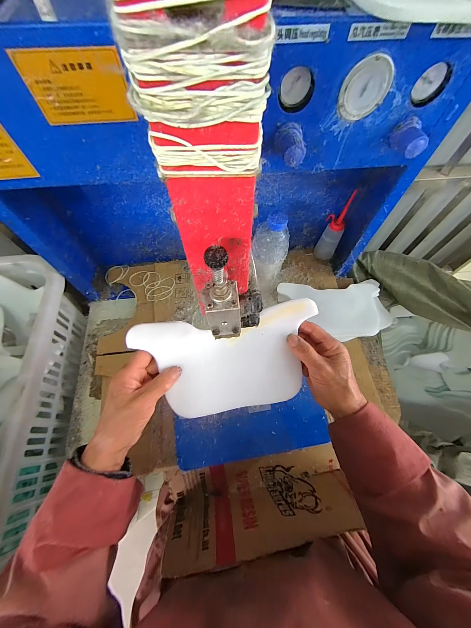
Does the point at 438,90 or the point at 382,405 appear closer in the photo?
the point at 438,90

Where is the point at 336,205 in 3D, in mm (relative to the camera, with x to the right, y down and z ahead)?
(237, -254, 550)

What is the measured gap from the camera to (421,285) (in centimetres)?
62.3

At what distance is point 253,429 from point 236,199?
0.439 metres

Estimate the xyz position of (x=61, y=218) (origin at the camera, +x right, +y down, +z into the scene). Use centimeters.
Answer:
(-36.3, -20.0, 49.1)

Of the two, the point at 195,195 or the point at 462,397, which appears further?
the point at 462,397

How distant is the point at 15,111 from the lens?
256 mm

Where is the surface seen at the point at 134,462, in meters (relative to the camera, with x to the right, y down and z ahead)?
(-0.186, 0.274, 0.433)

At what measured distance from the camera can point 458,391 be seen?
733mm

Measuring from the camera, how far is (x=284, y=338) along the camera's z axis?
34.5 centimetres

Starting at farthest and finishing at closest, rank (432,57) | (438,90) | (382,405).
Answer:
(382,405) → (438,90) → (432,57)

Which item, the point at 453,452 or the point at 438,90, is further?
the point at 453,452

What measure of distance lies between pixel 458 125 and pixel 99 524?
0.895 m

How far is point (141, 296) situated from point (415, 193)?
2.465 feet

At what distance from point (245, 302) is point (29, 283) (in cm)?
57.5

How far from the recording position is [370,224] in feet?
1.555

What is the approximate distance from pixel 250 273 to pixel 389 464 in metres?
0.282

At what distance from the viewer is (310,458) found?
0.492 meters

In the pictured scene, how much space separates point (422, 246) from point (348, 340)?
21.61 inches

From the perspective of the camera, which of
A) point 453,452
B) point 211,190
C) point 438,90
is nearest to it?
point 211,190

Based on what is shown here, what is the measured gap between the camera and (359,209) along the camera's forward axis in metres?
0.557

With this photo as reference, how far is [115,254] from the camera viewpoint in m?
0.608

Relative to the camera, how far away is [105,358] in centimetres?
54.0
